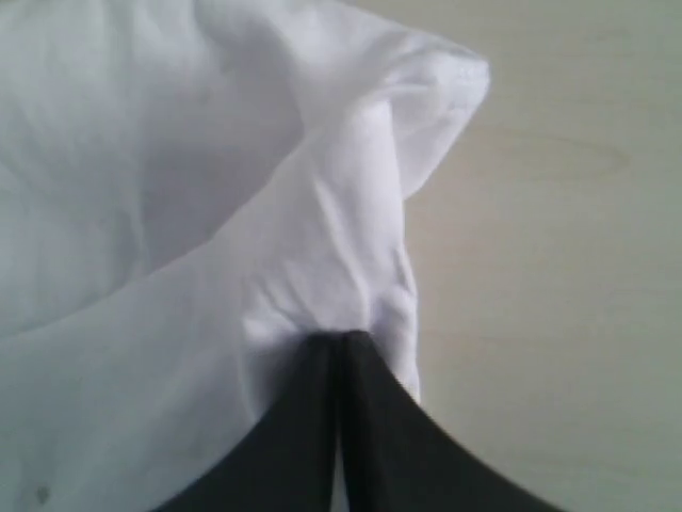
1. Looking at this photo, what's the depth of point (400, 372)? Use cm. A rough figure will do.
12 centimetres
2. Looking at this photo, what's the depth of point (314, 350)? Use cm. A rough figure will do.
11 centimetres
3. Looking at this photo, what's the depth of point (118, 427)? Use cm. A rough figure will do.
13 centimetres
4. Looking at this photo, what's the depth of point (627, 113)? Use cm. A rough figure will do.
13 centimetres
5. Looking at this photo, what's the depth of point (571, 342)? Use cm. A rough figure will do.
12 centimetres
6. Looking at this photo, what's the depth of point (396, 81)? Use cm. A rough figure will do.
12 centimetres
7. What's the distance from my viewpoint to point (247, 484)? Use cm. A rough figure will do.
7 centimetres
8. how far away is point (396, 81) from point (627, 113)
Use cm. A rough figure will do.
6 centimetres
